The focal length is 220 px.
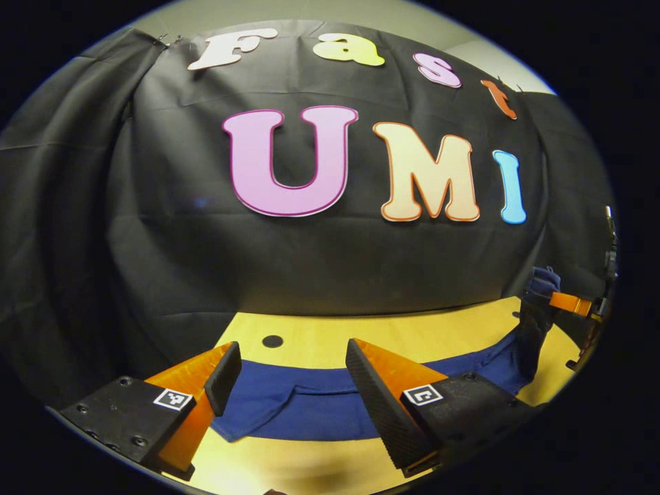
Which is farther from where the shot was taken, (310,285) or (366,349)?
(310,285)

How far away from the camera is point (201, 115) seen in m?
0.394

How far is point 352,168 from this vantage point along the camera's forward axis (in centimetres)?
47.0

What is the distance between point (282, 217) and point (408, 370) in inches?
17.25

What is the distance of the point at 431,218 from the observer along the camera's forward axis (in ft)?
1.697

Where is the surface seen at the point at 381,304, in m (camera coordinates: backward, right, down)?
(-0.592, 0.151, 0.181)

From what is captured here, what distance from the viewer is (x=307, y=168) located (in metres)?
0.462

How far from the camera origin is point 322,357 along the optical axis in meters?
0.481

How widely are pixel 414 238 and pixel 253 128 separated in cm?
48.9

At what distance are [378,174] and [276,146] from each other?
0.244 m

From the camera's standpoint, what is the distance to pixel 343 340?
547 mm

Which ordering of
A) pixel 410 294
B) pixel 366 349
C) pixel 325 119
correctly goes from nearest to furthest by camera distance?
pixel 366 349
pixel 325 119
pixel 410 294

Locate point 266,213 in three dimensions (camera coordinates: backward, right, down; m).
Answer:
(-0.474, -0.141, -0.088)

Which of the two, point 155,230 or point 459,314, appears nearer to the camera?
point 155,230

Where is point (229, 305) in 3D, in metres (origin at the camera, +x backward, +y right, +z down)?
(-0.563, -0.283, 0.191)

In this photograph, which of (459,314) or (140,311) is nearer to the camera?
(140,311)

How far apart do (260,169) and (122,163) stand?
1.466ft

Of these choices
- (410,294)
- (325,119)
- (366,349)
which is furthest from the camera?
(410,294)

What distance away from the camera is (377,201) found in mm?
493

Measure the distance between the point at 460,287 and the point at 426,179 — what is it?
0.377 m

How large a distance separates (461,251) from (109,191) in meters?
1.046

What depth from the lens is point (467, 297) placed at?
62.1cm

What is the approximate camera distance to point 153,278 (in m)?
0.489
